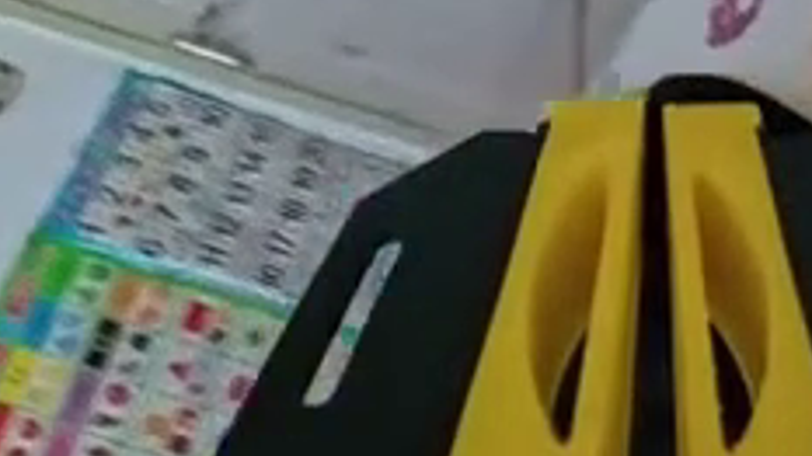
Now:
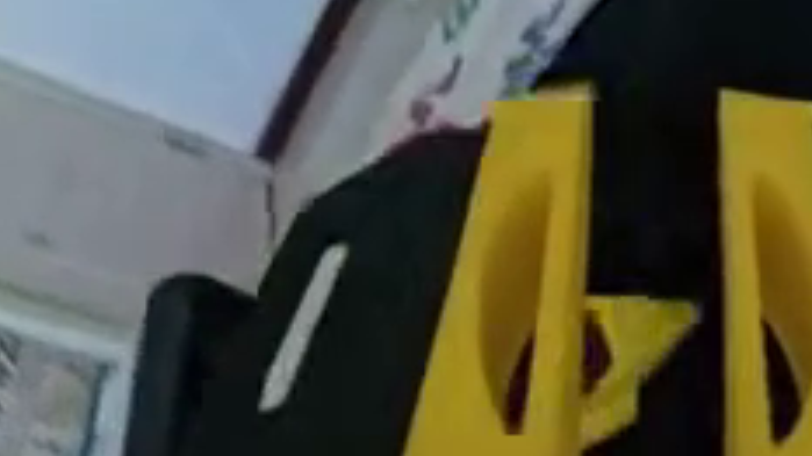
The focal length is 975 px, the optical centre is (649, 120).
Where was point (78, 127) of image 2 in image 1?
out of view
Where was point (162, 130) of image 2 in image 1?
out of view
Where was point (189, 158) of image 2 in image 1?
out of view
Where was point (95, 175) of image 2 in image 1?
out of view
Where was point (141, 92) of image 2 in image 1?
out of view
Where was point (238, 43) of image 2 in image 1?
out of view
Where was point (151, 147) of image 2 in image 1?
out of view
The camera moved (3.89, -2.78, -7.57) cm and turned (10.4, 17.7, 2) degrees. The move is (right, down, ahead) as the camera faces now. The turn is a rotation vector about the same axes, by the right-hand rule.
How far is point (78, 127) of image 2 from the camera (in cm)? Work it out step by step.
Same point in image 1: out of view, so can't triangulate
Depth: about 282.2 cm
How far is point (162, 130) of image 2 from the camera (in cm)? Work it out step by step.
Same point in image 1: out of view, so can't triangulate
Depth: about 308.1 cm
